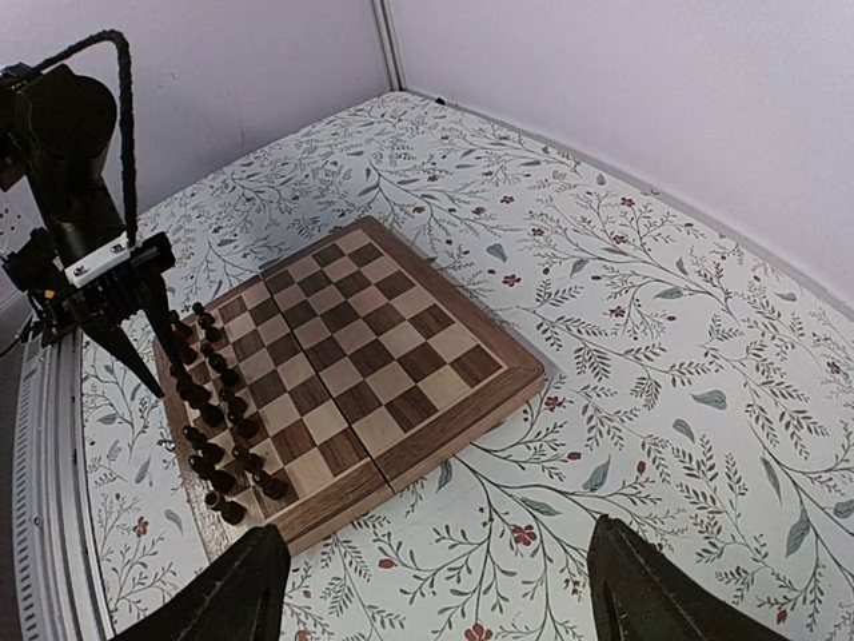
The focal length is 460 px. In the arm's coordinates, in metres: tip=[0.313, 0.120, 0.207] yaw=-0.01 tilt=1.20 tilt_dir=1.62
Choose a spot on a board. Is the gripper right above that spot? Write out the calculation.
Board: pixel (371, 367)
Where the gripper would land: (482, 621)
Error right in the image ~ -0.074 m
Error up in the image ~ 0.192 m
Image right, in the arm's axes = (cos(yaw), sin(yaw)) = (cos(-0.01), sin(-0.01)) = (1.000, -0.010)
Image up, in the arm's axes = (-sin(yaw), cos(yaw)) = (0.010, 1.000)
Move = error right * image right + error up * image up = -0.074 * (1.000, -0.010) + 0.192 * (0.010, 1.000) = (-0.072, 0.193) m
Goal = tip + move = (0.313, 0.120) + (-0.072, 0.193) = (0.241, 0.313) m
Length of the move = sqrt((-0.072)**2 + 0.193**2) = 0.206 m
Lined up (within 0.02 m)? 0.206 >= 0.02, so no
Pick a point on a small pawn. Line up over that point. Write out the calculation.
Small pawn: pixel (232, 513)
Where the gripper would land: (482, 621)
Error right in the image ~ -0.167 m
Error up in the image ~ 0.067 m
Image right, in the arm's axes = (cos(yaw), sin(yaw)) = (cos(-0.01), sin(-0.01)) = (1.000, -0.010)
Image up, in the arm's axes = (-sin(yaw), cos(yaw)) = (0.010, 1.000)
Move = error right * image right + error up * image up = -0.167 * (1.000, -0.010) + 0.067 * (0.010, 1.000) = (-0.166, 0.069) m
Goal = tip + move = (0.313, 0.120) + (-0.166, 0.069) = (0.147, 0.189) m
Length of the move = sqrt((-0.166)**2 + 0.069**2) = 0.180 m
Lined up before the move (within 0.02 m)? 0.180 >= 0.02, so no
